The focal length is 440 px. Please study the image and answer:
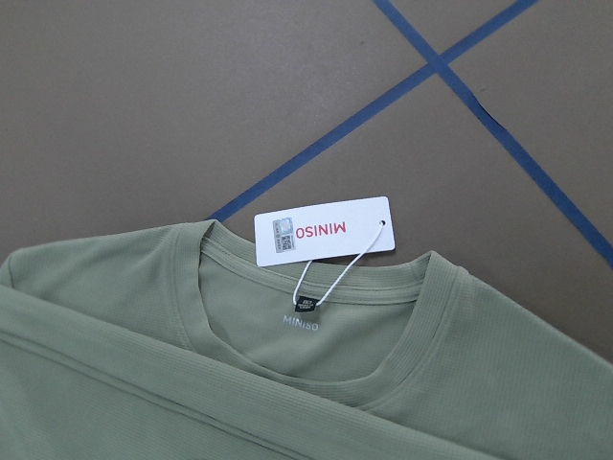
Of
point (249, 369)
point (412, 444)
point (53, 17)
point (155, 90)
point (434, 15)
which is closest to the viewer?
point (412, 444)

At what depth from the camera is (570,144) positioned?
0.31m

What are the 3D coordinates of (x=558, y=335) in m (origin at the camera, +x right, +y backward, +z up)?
(0.159, -0.279, -0.068)

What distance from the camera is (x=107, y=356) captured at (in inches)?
12.63

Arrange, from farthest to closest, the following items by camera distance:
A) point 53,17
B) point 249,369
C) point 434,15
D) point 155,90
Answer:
point 53,17 > point 155,90 > point 434,15 > point 249,369

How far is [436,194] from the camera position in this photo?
0.31m

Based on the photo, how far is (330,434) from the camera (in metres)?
0.28

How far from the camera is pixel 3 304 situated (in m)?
0.35

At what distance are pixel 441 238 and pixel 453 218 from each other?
17mm

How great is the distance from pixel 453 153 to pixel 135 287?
0.825 feet

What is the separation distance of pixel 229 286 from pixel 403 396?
140 millimetres

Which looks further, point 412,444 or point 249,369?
point 249,369

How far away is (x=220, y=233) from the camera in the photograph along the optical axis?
1.082 feet

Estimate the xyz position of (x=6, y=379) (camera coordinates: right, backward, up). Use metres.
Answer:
(-0.227, -0.331, -0.113)

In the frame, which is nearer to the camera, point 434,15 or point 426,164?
point 426,164

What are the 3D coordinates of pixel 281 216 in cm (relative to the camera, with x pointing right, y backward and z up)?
(-2.0, -32.7, 0.9)

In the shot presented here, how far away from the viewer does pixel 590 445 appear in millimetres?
262

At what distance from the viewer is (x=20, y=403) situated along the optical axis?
32.4cm

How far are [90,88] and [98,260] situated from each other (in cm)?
15.5

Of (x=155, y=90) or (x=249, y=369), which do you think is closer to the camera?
(x=249, y=369)

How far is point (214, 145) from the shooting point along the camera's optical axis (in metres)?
0.35

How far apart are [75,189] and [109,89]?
9.1 cm

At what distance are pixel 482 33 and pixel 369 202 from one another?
15.8 cm
